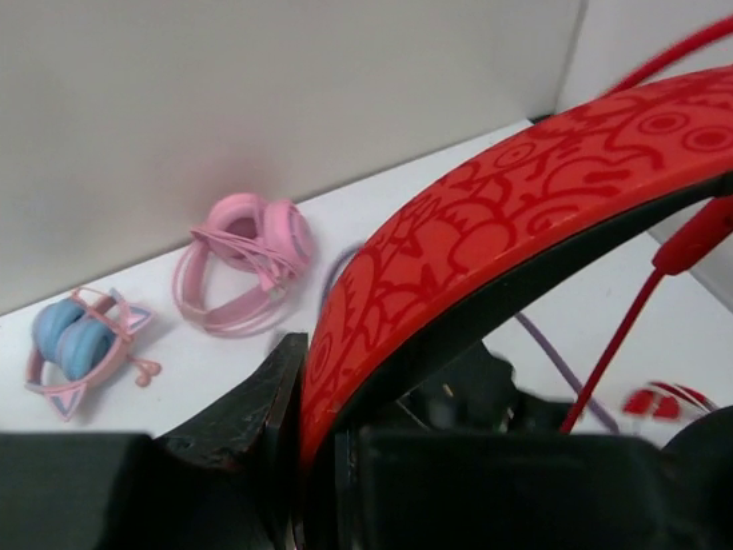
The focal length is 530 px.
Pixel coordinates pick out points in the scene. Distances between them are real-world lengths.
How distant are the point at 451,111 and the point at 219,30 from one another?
0.412m

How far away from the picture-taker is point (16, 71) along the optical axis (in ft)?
1.713

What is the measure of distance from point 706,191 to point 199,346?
713 mm

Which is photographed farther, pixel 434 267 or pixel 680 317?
pixel 680 317

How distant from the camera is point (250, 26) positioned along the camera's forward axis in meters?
0.603

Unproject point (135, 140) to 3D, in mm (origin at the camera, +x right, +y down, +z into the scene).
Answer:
(-289, -168, 645)

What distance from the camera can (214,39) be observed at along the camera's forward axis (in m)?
0.594

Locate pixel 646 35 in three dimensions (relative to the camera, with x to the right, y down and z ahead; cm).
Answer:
(38.2, -32.7, 73.6)

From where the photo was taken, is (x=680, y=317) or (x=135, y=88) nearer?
(x=135, y=88)

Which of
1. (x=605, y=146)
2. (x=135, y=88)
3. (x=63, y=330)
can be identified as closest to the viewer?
(x=605, y=146)

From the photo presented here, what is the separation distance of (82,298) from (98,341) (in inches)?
3.67

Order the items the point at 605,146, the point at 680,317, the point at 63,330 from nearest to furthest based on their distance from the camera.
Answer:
the point at 605,146 → the point at 63,330 → the point at 680,317

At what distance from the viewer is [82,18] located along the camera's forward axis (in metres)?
0.514

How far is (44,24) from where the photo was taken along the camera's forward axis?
503 mm

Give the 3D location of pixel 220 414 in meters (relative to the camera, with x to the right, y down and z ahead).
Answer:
(-0.025, 0.023, 0.087)

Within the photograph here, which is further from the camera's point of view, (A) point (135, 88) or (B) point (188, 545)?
(A) point (135, 88)

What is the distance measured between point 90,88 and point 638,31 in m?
0.715

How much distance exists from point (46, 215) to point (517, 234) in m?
0.740

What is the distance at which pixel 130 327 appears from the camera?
26.73 inches

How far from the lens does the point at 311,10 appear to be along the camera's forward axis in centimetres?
62.3

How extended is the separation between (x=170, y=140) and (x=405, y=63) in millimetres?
341

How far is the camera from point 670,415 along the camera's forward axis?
600mm

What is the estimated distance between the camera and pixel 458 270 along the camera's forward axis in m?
0.075
